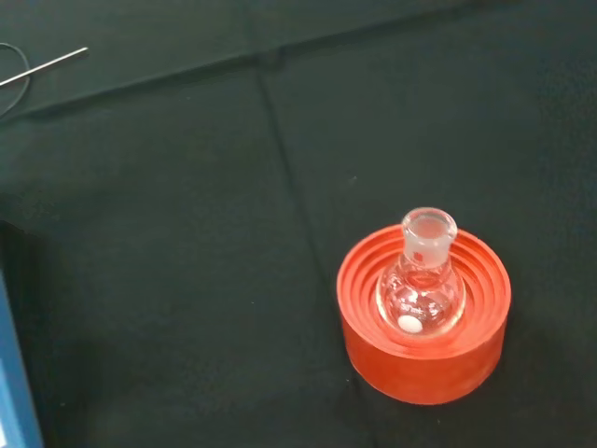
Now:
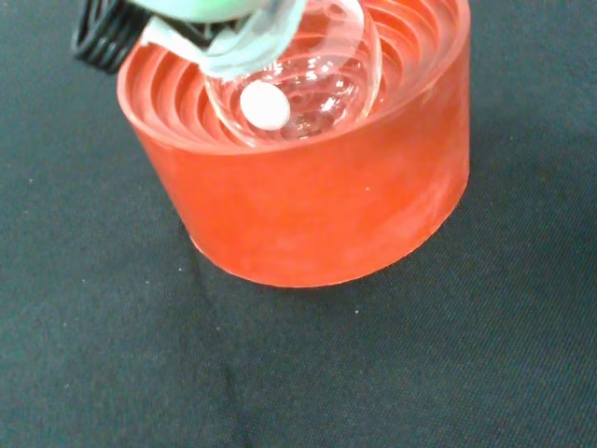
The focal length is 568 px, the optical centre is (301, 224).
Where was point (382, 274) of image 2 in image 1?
[453, 403]
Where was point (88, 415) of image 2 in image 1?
out of view
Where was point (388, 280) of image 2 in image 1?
[456, 406]
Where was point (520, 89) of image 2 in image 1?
[535, 297]
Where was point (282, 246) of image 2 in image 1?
[408, 388]
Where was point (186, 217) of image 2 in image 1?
[356, 359]
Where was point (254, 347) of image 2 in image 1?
[388, 432]
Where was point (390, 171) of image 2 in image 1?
[466, 366]
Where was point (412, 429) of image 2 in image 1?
out of view
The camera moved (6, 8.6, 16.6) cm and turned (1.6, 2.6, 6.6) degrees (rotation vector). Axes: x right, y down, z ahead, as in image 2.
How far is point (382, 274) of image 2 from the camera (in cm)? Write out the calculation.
Same point in image 1: (453, 403)
Lens distortion: small
Corrected for the turn = (453, 403) rotated by (-1.6, -2.6, -6.6) degrees = (447, 401)
Shift in y = 401 − 274 = 127 px
Pixels from centre = 401 − 224 = 177 px
Depth = (focal length × move down − pixels from centre × move ahead) / shift = (568 × 8.6 − 177 × 16.6) / 127 = (4884.8 − 2938.2) / 127 = 1946.6 / 127 = 15.3 cm
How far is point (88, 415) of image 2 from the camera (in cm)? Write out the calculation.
Same point in image 1: out of view, so can't triangulate
Estimated depth ≈ 14.7 cm
